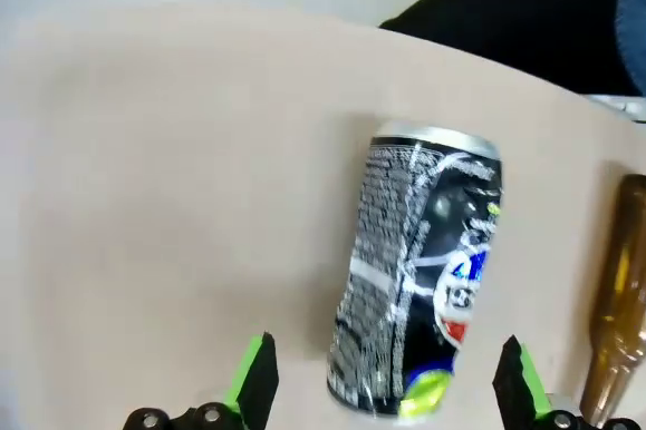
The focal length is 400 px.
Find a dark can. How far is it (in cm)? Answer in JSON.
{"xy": [430, 197], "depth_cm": 13.4}
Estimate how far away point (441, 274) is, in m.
0.142
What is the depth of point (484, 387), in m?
0.227
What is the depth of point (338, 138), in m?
0.165
